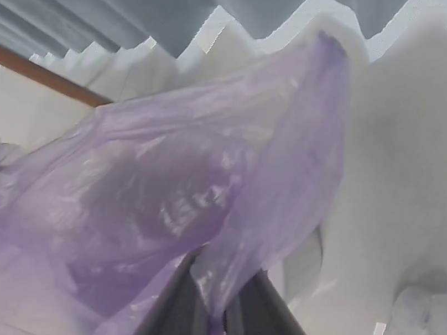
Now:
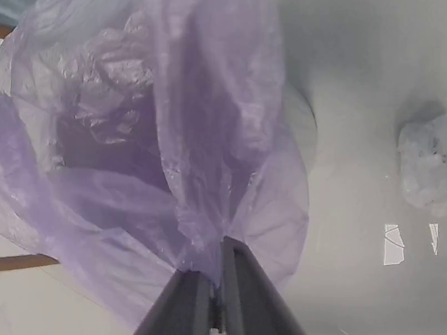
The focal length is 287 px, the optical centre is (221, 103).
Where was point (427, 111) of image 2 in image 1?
[432, 278]
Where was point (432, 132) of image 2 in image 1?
[428, 306]
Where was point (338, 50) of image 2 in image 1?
[364, 193]
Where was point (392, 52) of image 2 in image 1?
[416, 210]
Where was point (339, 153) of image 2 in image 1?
[337, 293]
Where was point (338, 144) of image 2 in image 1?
[338, 285]
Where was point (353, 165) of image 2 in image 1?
[347, 308]
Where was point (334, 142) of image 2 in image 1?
[334, 282]
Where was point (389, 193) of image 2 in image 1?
out of view
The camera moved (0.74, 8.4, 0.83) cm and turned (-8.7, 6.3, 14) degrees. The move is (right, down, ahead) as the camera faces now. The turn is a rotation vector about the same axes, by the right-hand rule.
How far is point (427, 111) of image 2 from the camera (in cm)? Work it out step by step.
Same point in image 1: (432, 278)
Lens distortion: too large to triangulate
Estimated depth: about 27.7 cm
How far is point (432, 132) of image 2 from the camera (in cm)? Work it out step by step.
Same point in image 1: (428, 306)
Lens distortion: too large to triangulate
Estimated depth: about 24.9 cm
